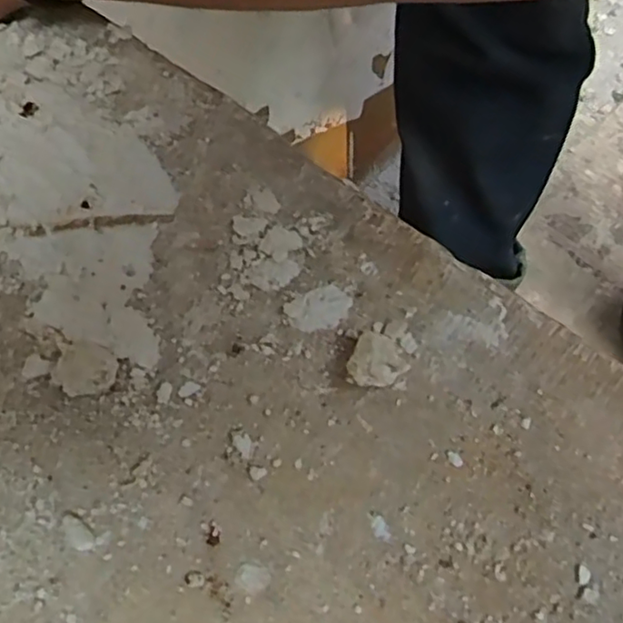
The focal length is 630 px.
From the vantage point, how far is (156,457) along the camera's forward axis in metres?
0.117

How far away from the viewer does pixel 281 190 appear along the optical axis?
14.8 cm

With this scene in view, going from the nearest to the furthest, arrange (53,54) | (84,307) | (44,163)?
(84,307) → (44,163) → (53,54)

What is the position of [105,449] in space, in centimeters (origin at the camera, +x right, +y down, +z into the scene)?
(-3.8, 2.6, 11.8)

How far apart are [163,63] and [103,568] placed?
127mm

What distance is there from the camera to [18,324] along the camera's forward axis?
13.2cm

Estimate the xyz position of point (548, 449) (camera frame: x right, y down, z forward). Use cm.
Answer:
(4.3, 2.5, 11.4)

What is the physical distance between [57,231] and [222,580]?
0.279 feet

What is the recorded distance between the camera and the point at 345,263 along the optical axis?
0.447ft

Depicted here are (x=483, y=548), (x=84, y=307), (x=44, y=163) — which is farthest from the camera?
(x=44, y=163)

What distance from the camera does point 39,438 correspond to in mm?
120

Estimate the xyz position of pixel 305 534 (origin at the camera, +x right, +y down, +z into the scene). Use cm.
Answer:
(-0.1, 3.8, 10.8)

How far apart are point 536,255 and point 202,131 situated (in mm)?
669

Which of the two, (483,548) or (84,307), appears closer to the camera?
(483,548)

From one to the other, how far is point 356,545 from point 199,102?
4.48 inches

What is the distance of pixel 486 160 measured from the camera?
52.6 cm

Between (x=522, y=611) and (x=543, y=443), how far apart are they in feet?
0.094

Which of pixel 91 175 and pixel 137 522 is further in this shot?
pixel 91 175

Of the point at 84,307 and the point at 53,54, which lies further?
the point at 53,54

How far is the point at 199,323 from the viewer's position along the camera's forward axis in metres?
0.131

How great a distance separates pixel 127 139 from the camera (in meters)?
0.157

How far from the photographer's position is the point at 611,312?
707mm

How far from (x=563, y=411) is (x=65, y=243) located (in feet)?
0.360
